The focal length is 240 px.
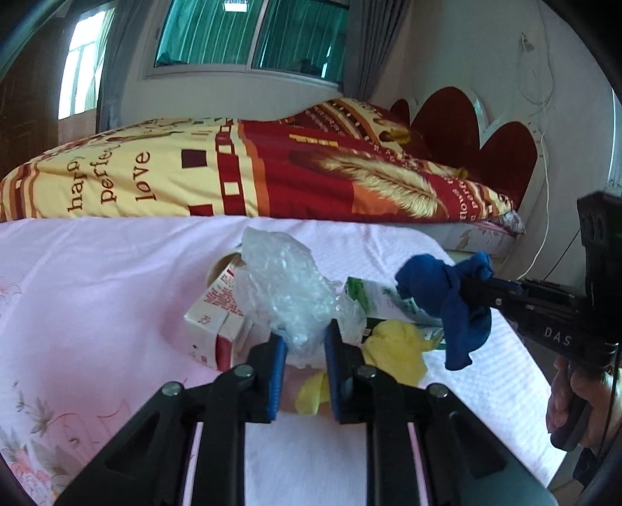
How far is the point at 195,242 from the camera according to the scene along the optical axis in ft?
0.973

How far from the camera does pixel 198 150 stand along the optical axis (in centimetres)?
35.7

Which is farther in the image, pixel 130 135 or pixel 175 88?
pixel 175 88

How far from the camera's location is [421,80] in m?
1.197

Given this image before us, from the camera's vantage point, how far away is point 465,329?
0.148m

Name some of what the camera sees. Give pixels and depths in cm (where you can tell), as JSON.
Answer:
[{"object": "red-and-white carton", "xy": [213, 322], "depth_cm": 14.1}, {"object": "yellow cloth", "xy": [392, 350], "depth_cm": 14.8}, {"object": "crumpled clear plastic wrap", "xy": [280, 288]}, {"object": "pink sheet", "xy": [96, 296]}, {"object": "red headboard", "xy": [502, 156]}, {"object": "green-and-white packet", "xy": [377, 299], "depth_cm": 21.0}]

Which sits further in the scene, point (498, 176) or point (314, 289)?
point (498, 176)

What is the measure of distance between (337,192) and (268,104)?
1500 millimetres

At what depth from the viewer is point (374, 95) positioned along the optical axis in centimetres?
151.2

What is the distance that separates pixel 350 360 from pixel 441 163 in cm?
139.6

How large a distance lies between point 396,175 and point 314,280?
0.484 m

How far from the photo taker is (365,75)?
137.4 centimetres

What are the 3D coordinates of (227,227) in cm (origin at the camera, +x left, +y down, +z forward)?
(11.4, -5.8, 34.1)

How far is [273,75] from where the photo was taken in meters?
1.336

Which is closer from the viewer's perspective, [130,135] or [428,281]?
[428,281]

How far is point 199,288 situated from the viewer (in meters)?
0.232

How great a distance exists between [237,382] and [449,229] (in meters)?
0.667

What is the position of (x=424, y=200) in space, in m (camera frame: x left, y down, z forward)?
(-0.280, -0.150, 0.485)
